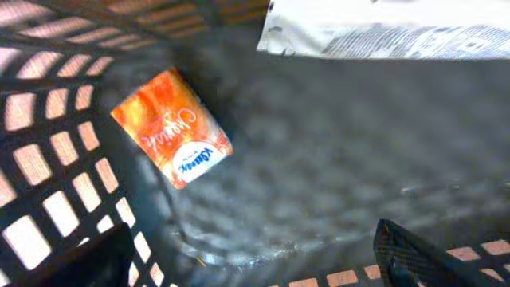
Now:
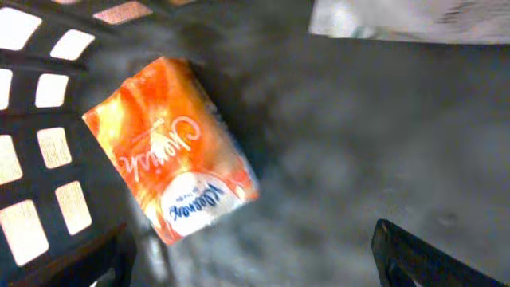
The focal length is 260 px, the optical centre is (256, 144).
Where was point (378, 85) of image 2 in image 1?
[298, 80]
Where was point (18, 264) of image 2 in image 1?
[89, 210]
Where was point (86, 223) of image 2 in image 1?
[115, 184]
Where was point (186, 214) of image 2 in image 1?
[190, 168]
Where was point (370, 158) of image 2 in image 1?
[296, 122]
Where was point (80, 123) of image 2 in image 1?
[99, 116]
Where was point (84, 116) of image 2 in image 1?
[111, 112]
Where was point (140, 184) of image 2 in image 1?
[158, 153]
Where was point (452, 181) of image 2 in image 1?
[340, 131]
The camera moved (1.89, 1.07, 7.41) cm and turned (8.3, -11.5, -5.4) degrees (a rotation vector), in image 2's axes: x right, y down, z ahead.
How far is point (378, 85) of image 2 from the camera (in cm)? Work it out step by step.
In image 1: (298, 80)
Lens distortion: small
Corrected for the turn = (298, 80) rotated by (-8.3, 11.5, 5.4) degrees = (357, 123)
Shift in y = 123 - 85 = 38 px
Pixels from centre = 123 - 144 = -21 px
Depth = (focal length * move down - pixels from centre * move ahead) / shift = (260 * 1.07 - (-21) * 7.41) / 38 = (278.2 - (-155.61)) / 38 = 433.81 / 38 = 11.4 cm
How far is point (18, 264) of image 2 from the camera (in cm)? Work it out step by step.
In image 1: (89, 210)
Lens distortion: small
Corrected for the turn = (89, 210) rotated by (-8.3, 11.5, 5.4) degrees = (143, 230)
Shift in x = 143 - 18 = 125 px
Pixels from centre = 143 - 256 = -113 px
Depth = (focal length * move right - pixels from centre * move ahead) / shift = (260 * 1.89 - (-113) * 7.41) / 125 = (491.4 - (-837.33)) / 125 = 1328.73 / 125 = 10.6 cm
